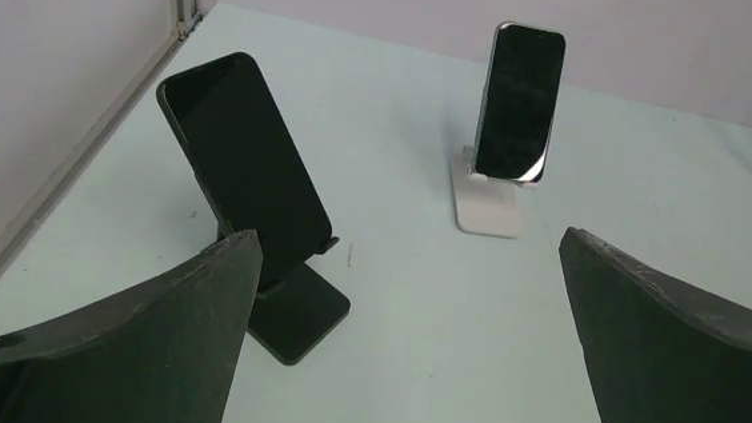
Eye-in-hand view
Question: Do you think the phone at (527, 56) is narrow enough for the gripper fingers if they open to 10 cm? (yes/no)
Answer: Yes

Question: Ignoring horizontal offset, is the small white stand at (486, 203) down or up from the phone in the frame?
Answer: Down

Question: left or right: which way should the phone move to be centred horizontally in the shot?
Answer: Left

